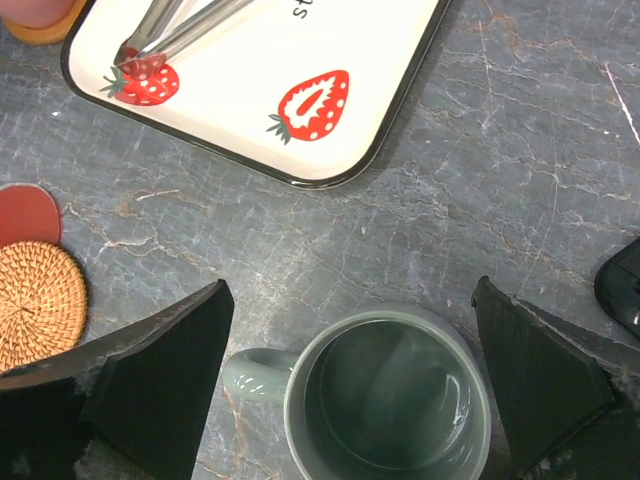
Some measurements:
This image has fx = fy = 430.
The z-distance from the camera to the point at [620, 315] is 22.1 cm.
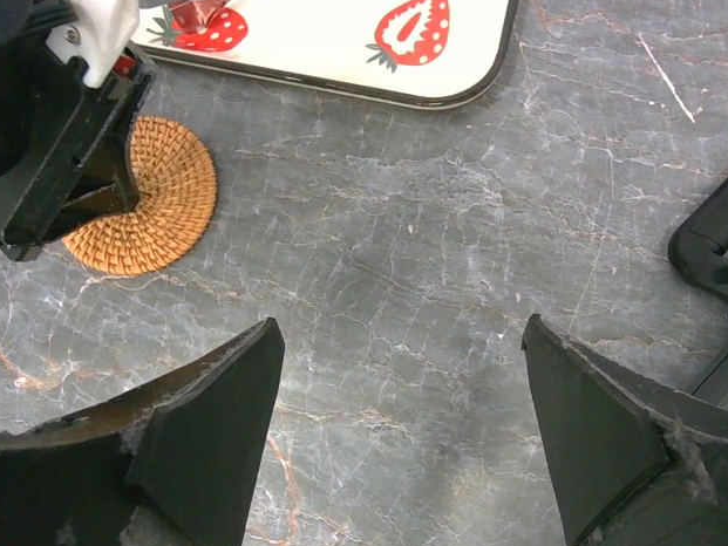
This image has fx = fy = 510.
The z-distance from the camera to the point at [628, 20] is 31.3 cm.
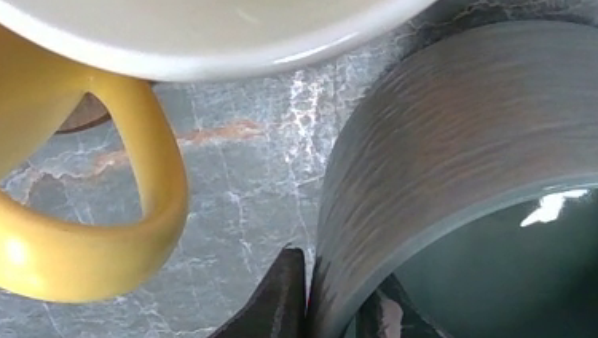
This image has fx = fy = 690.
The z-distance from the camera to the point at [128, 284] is 10.7 cm.
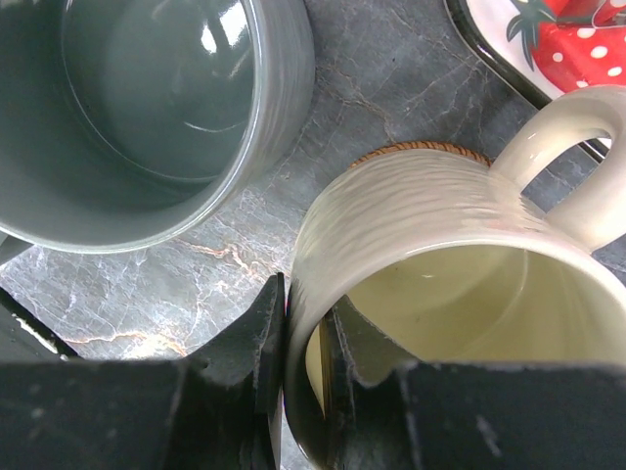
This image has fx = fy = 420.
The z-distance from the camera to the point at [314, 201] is 18.3 cm.
